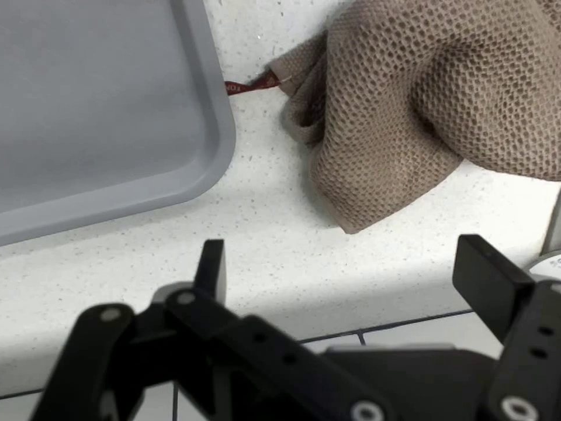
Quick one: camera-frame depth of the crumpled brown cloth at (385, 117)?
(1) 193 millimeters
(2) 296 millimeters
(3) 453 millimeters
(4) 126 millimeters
2
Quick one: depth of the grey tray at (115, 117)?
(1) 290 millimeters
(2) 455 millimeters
1
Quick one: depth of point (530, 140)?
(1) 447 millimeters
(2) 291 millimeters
2
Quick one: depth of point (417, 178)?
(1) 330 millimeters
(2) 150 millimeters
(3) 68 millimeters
1
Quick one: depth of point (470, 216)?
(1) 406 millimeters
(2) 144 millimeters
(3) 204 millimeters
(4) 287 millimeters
1
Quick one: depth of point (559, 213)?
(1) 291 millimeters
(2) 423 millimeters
2
